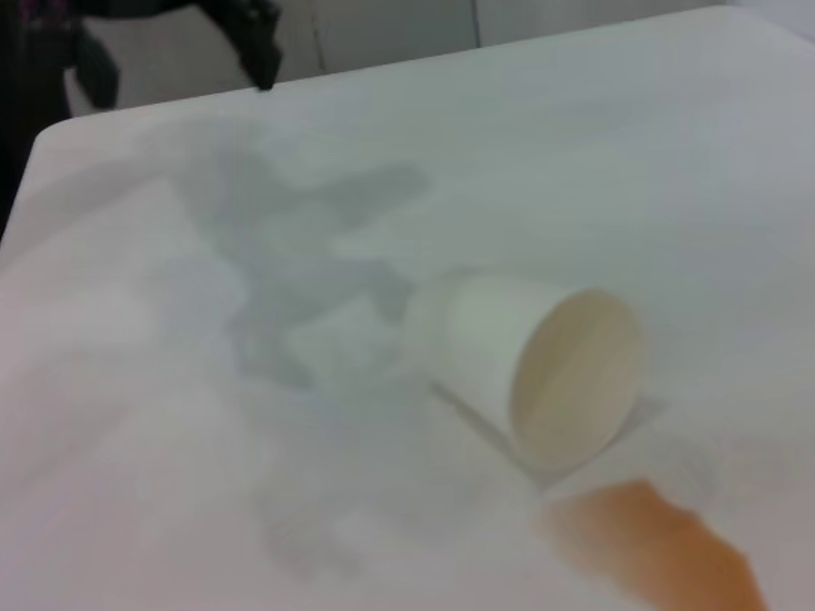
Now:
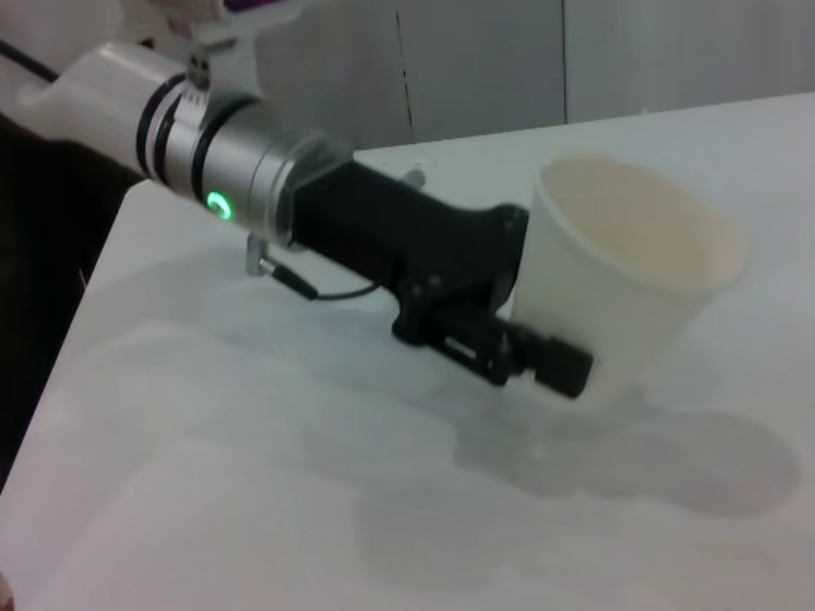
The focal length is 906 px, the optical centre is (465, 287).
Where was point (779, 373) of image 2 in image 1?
[667, 262]
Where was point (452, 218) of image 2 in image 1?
moved
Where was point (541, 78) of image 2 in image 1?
[448, 8]
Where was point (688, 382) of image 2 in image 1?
[585, 275]
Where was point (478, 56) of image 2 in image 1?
out of view
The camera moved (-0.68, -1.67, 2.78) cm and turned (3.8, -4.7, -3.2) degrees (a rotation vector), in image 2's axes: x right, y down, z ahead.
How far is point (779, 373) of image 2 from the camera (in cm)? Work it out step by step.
In image 1: (667, 262)
Lens distortion: small
With the camera's turn undone = (667, 262) rotated by (-3.8, 4.7, 3.2) degrees = (746, 336)
Parallax in y = 336 - 373 = -37 px
Pixels from centre = 336 - 287 = 49 px
Depth = (focal length · move down - pixels from centre · move ahead) / parallax = (906 · (-1.67) - 49 · 2.78) / (-37) = (-1513.02 - 136.22) / (-37) = -1649.24 / (-37) = 44.6 cm
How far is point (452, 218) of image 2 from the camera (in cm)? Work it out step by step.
In image 1: it moved, so can't triangulate
Depth ≈ 37.0 cm
